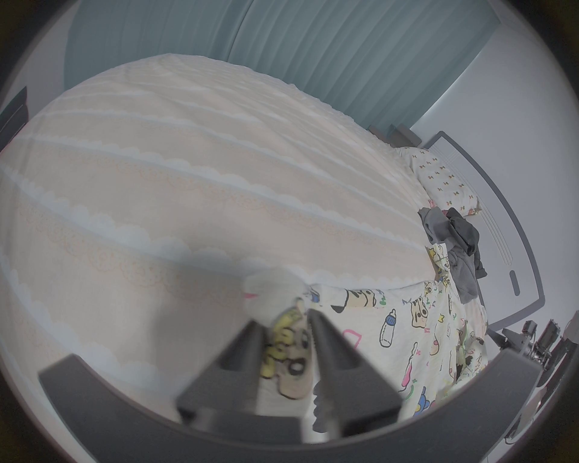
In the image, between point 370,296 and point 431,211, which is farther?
point 431,211

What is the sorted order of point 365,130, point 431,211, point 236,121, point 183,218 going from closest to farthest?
point 183,218 → point 236,121 → point 431,211 → point 365,130

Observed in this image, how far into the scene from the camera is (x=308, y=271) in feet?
0.393

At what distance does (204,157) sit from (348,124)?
74.3cm

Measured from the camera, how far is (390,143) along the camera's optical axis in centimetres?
105.8

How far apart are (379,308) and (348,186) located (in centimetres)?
18.1

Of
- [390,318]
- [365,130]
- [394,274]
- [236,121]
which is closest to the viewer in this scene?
[390,318]

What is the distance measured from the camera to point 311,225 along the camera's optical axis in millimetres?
149

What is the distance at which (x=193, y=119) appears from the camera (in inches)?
6.27

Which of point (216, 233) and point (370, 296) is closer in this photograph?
point (216, 233)

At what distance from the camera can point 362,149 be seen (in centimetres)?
40.1

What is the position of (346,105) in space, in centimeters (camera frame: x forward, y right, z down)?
(102.0, 48.1, -104.3)

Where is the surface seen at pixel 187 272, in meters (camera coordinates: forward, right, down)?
(0.084, -0.062, 0.025)

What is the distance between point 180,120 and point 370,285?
297mm

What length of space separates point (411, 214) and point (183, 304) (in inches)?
18.71

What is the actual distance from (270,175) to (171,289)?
137mm

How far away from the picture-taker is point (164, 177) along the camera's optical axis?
0.106m

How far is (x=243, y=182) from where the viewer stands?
14.1cm

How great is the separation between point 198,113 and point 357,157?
1.167ft

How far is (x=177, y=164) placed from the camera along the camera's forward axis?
11.7 cm

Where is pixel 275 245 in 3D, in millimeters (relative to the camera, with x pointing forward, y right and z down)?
(120, -10, 11)

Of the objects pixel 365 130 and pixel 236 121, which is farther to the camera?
pixel 365 130

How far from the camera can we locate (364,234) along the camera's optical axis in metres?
0.182
